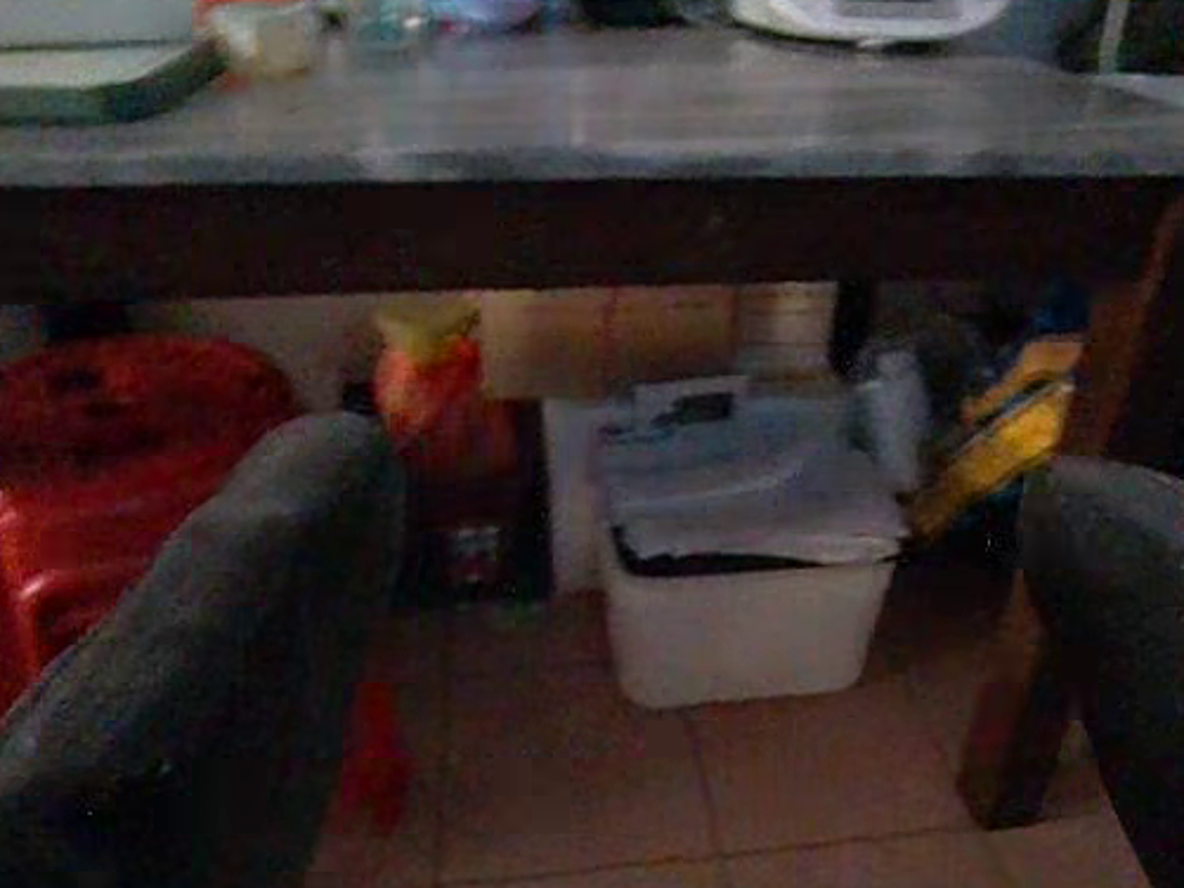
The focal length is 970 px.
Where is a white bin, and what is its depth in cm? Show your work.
Pixel: (740, 582)
Edge pixels: (605, 616), (868, 646)
Size in the image = sqrt((868 - 605)^2 + (646 - 616)^2) = 265 px
Real size ≈ 30.7 cm
Distance = focal length * real size / size in the image = 970 * 30.7 / 265 = 112.4 cm
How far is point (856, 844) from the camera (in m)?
0.979
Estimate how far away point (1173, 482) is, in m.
0.087
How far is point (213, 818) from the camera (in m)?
0.062
